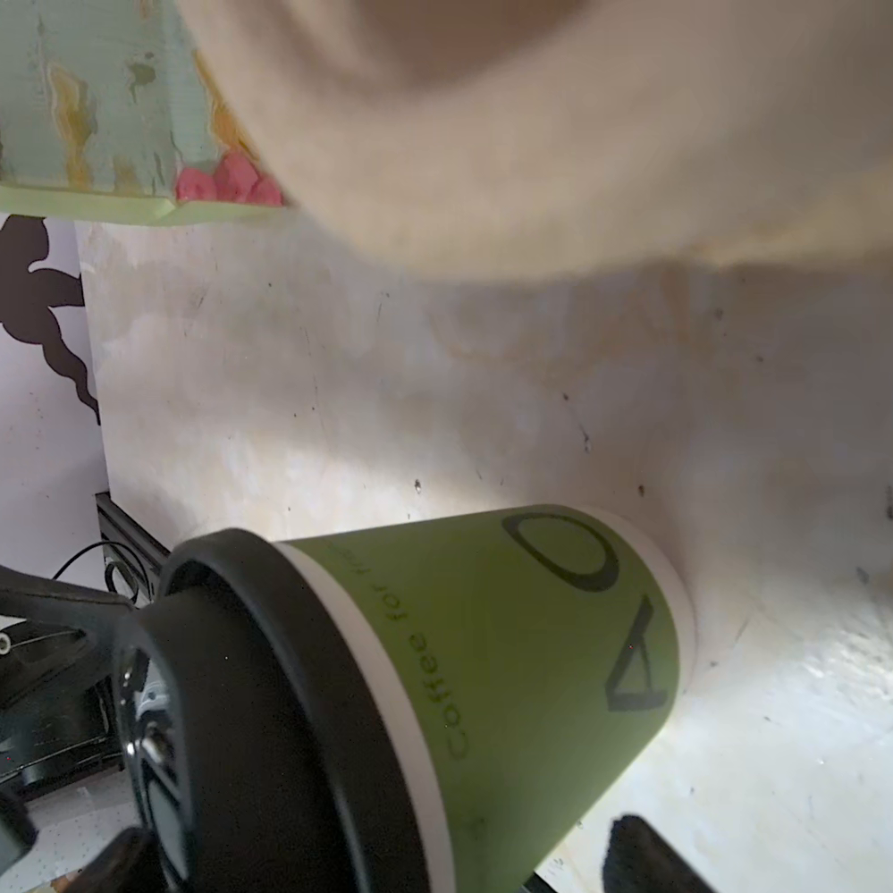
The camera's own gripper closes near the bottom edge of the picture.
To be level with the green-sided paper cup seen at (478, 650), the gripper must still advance 0.7 inches.
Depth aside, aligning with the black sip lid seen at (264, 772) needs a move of 0.6 inches left and 0.9 inches up.
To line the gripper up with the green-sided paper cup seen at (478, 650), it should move 0.7 inches right and 0.9 inches up.
